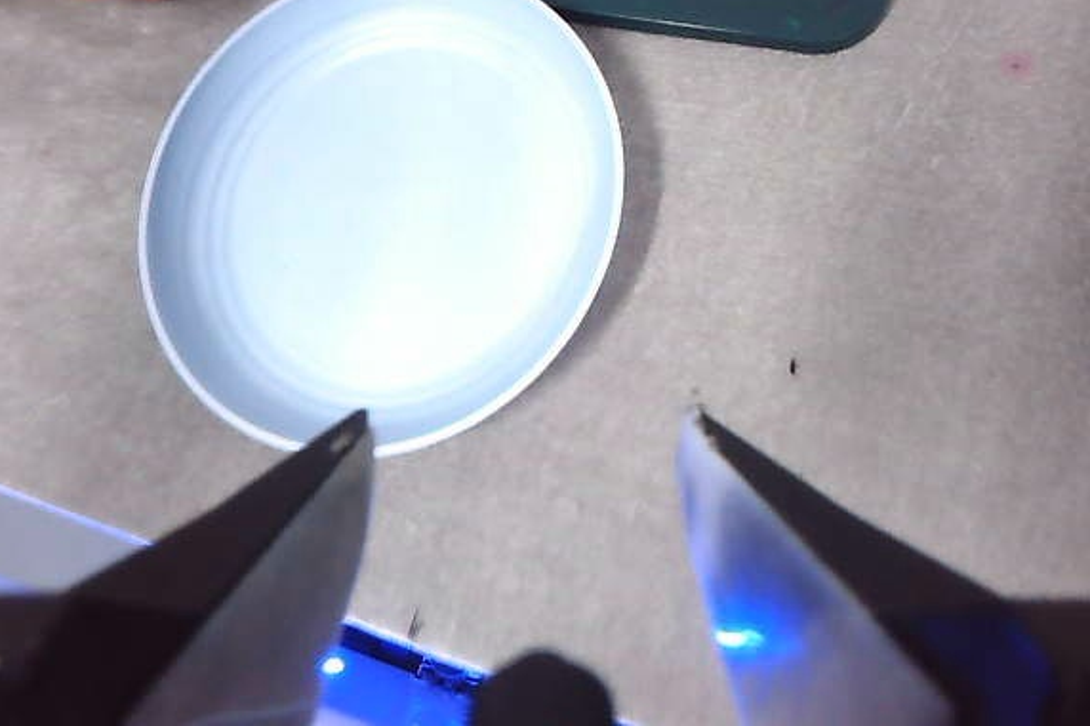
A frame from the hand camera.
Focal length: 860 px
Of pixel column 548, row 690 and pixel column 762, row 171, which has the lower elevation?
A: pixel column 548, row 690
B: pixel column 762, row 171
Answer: B: pixel column 762, row 171
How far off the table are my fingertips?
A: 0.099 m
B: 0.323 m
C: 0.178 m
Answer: C: 0.178 m
